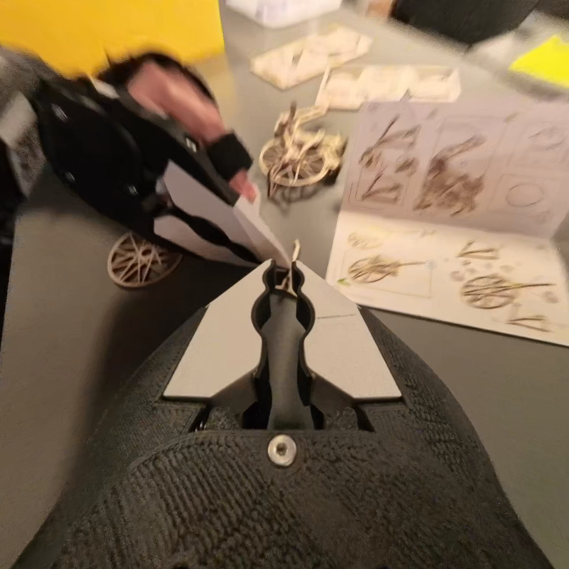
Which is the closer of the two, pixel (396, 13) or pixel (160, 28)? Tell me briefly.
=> It's pixel (160, 28).
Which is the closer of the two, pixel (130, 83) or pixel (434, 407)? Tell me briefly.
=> It's pixel (434, 407).
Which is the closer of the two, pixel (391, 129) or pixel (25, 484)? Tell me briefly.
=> It's pixel (25, 484).
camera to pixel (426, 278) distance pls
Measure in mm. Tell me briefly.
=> Estimated at 178 mm.
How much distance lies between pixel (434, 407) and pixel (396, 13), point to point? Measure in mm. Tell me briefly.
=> roughly 729 mm
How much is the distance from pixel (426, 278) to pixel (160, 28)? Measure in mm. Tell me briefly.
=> Roughly 474 mm.
